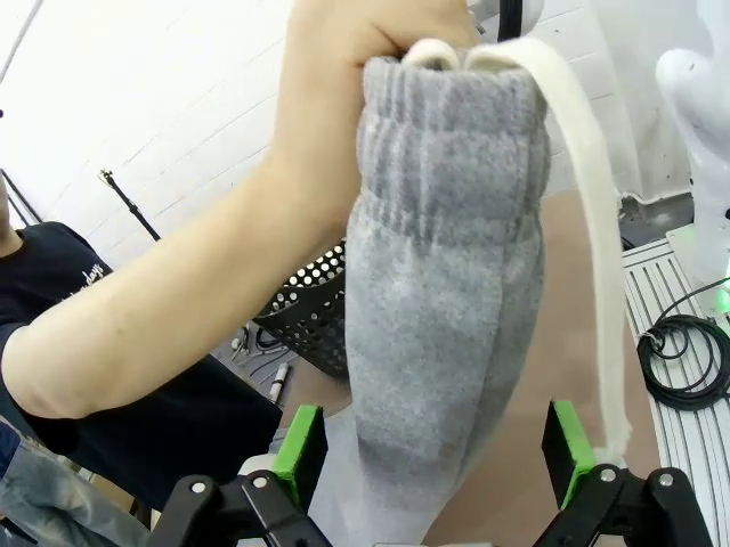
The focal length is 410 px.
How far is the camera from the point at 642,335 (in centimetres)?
56.5

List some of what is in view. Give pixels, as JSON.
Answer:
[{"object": "pants", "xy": [439, 309]}]

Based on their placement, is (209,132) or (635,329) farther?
(209,132)

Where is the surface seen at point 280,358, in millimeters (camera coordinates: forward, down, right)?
(2292, 457, -480)

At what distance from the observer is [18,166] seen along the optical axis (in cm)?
210.2

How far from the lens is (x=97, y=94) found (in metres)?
1.761

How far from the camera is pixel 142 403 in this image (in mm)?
513

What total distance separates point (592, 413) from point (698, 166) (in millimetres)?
405

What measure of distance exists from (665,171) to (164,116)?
246.8 centimetres

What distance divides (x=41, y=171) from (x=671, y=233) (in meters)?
3.239

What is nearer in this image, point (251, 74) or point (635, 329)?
point (635, 329)

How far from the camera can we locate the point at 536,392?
49.0 centimetres

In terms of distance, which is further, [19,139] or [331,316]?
[19,139]

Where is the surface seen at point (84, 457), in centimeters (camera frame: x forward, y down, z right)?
(45.6, 25.8, -40.1)

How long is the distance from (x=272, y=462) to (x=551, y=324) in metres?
0.539

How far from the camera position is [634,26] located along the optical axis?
1.168 meters

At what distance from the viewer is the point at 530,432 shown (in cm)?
45.6

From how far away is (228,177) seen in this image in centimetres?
202.5
